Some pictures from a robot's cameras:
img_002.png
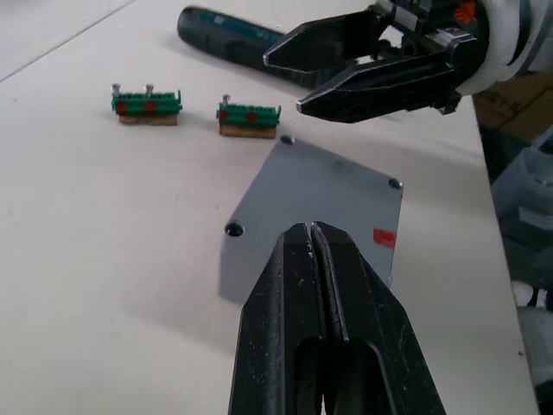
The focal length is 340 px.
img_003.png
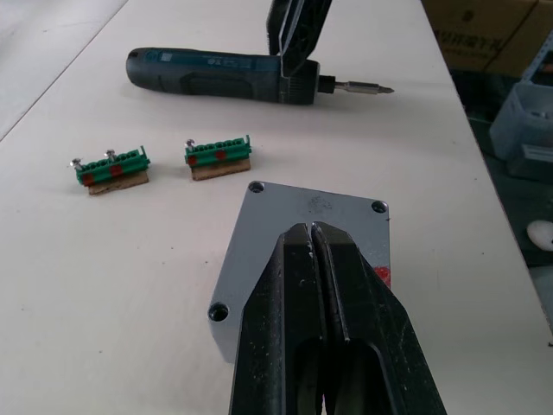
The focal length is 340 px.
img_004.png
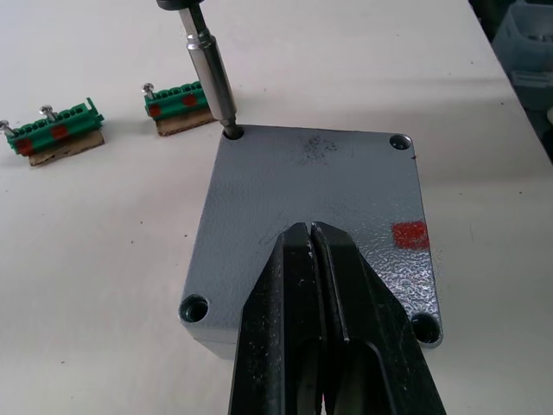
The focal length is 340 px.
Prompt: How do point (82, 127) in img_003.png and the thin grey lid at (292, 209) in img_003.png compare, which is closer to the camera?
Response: the thin grey lid at (292, 209) in img_003.png

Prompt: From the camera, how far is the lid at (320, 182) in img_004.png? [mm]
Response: approximately 114 millimetres

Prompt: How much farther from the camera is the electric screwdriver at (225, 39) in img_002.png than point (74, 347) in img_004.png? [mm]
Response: 163 millimetres

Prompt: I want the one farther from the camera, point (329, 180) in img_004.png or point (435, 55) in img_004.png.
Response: point (435, 55) in img_004.png

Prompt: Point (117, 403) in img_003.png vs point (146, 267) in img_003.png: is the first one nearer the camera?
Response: yes

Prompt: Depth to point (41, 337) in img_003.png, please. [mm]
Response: approximately 178 millimetres

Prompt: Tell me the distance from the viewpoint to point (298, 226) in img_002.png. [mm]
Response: approximately 90 millimetres

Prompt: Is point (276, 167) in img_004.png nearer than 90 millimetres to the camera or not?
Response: no

